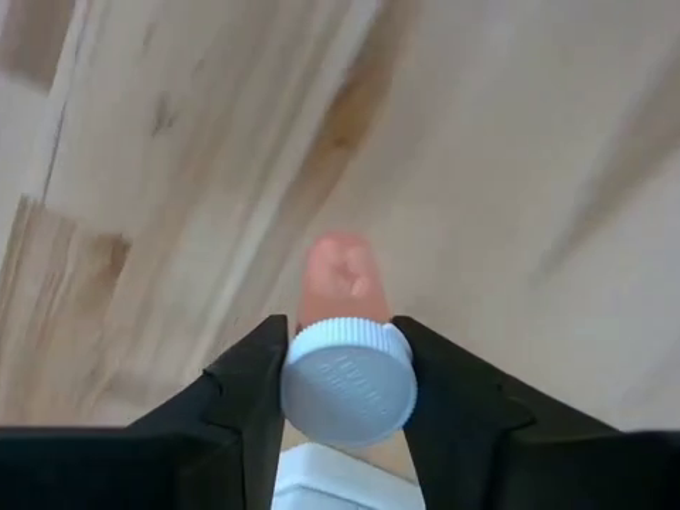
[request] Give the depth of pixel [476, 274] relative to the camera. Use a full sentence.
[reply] The distance between the lens and pixel [476, 274] is 18 cm.
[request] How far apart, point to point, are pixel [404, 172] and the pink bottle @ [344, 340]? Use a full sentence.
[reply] Pixel [404, 172] and the pink bottle @ [344, 340] sit about 10 cm from each other.
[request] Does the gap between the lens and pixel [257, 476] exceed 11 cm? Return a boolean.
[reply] false
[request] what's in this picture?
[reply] A black two-finger gripper holds an orange-pink bottle by its ribbed white cap above a pale wooden surface.
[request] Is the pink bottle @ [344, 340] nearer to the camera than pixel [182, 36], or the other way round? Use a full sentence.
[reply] Between pixel [182, 36] and the pink bottle @ [344, 340], the one that comes first in depth is the pink bottle @ [344, 340].
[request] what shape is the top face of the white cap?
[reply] Round, like a disc
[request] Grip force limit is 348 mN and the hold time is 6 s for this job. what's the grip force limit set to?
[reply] 348 mN
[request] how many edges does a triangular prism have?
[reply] 9 edges
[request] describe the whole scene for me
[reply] The view looks down past two black gripper fingers at a light wood surface with brown grain streaks. Between the fingers is a white ribbed cap, with an orange-pink bottle body showing behind it. Part of a white object shows at the bottom edge, between the fingers.
